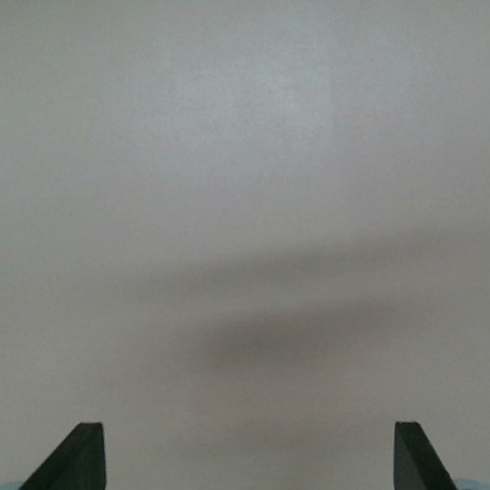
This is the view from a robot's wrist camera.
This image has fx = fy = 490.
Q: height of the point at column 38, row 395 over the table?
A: Its height is 0.000 m.
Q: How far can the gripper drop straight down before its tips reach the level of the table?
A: I'd estimate 0.405 m.
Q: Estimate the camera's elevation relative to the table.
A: The camera is at 0.557 m.
